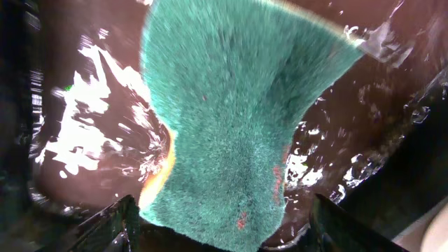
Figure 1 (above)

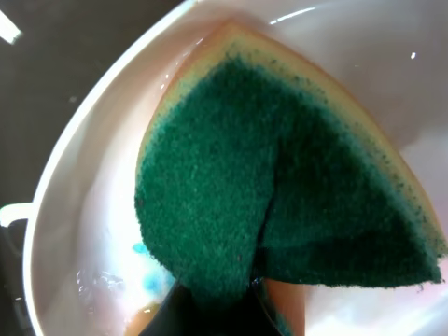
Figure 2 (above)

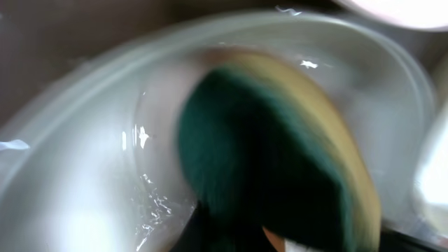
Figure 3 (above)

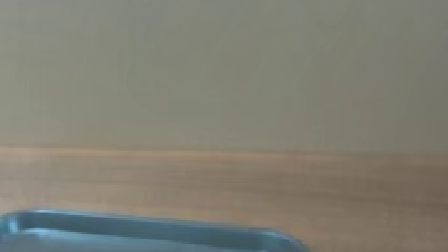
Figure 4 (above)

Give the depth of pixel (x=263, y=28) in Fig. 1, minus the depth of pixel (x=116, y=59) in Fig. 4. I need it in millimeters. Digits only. -540
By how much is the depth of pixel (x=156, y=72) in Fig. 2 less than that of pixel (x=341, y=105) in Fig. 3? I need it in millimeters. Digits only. 65
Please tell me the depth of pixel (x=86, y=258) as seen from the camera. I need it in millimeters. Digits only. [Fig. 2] 91
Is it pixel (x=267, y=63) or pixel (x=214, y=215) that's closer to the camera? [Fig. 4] pixel (x=214, y=215)
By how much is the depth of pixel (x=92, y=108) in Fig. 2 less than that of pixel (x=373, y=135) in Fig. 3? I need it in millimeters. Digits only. 80
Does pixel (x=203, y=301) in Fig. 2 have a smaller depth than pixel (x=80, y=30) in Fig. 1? yep
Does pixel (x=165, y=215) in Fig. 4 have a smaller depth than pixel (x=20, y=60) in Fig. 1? nope
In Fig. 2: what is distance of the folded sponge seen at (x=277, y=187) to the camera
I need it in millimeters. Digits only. 70
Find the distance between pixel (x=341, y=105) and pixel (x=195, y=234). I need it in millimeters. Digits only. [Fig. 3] 116
